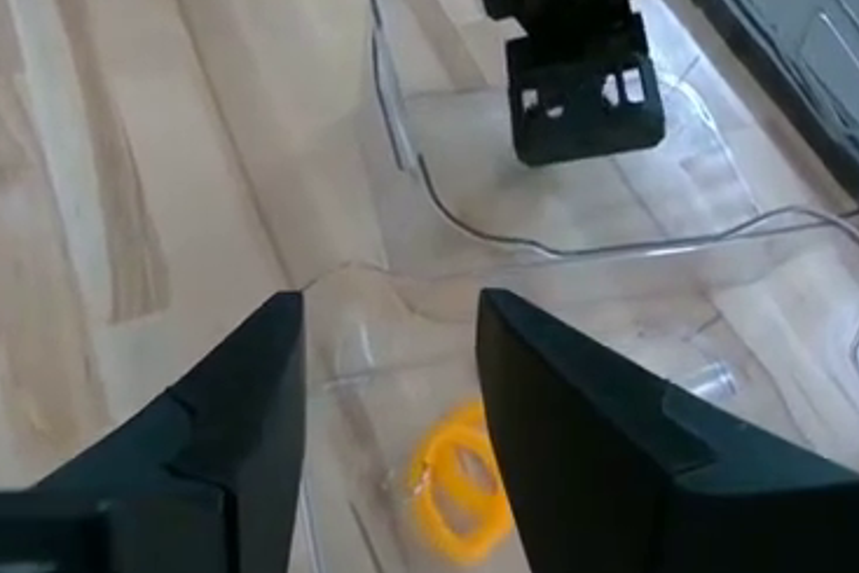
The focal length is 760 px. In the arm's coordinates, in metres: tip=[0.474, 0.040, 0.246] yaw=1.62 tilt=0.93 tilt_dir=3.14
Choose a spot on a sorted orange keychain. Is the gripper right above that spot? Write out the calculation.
Sorted orange keychain: at (464, 532)
Going straight down, the gripper lands at: (317, 567)
Error right in the picture ~ 0.064 m
Error up in the picture ~ 0.014 m
Picture right, in the arm's axes = (cos(yaw), sin(yaw)) = (cos(1.62), sin(1.62)) = (-0.049, 0.999)
Picture up, in the arm's axes = (-sin(yaw), cos(yaw)) = (-0.999, -0.049)
Move = error right * picture right + error up * picture up = 0.064 * (-0.049, 0.999) + 0.014 * (-0.999, -0.049) = (-0.017, 0.063) m
Goal = tip + move = (0.474, 0.040) + (-0.017, 0.063) = (0.457, 0.103) m
Length of the move = sqrt((-0.017)**2 + 0.063**2) = 0.065 m
Lined up (within 0.02 m)? 0.065 >= 0.02, so no
